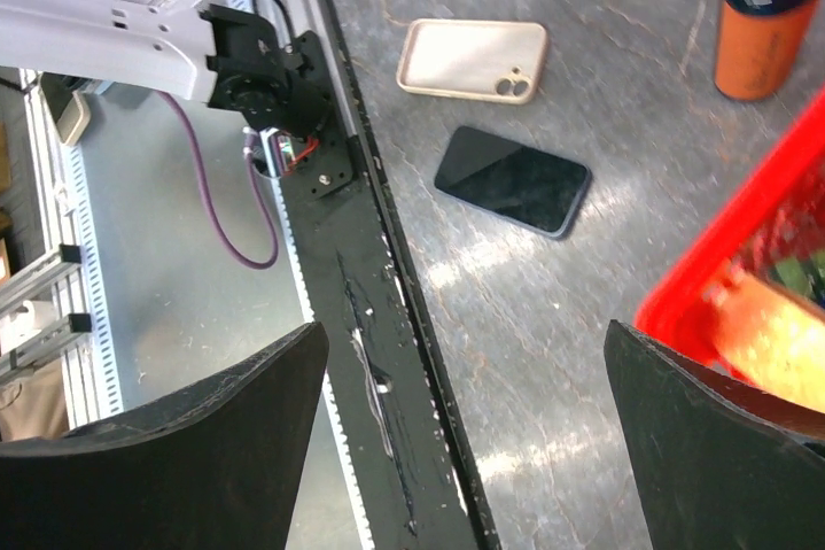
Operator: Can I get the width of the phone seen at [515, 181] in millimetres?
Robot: It measures about 68 millimetres.
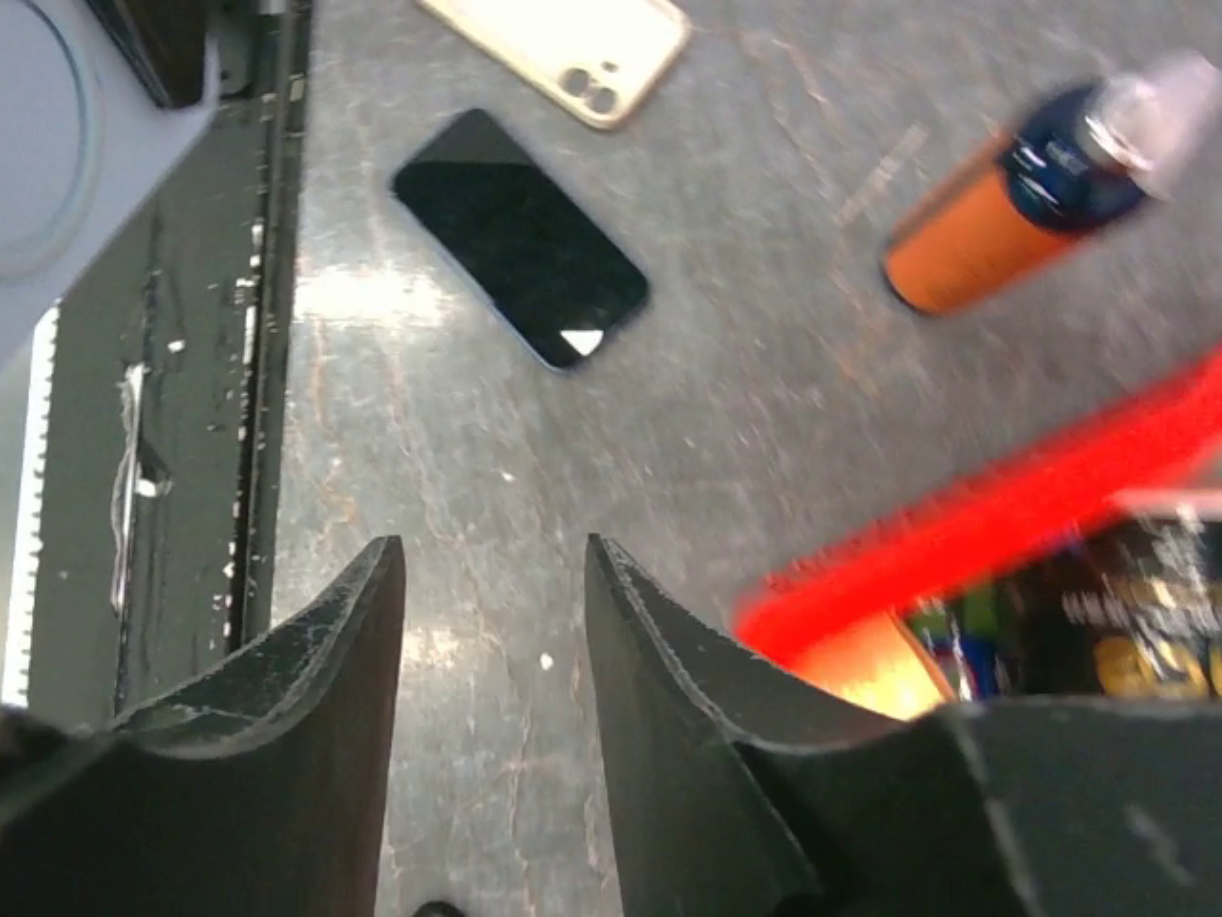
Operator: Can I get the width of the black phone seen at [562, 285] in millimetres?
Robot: It measures about 67 millimetres.
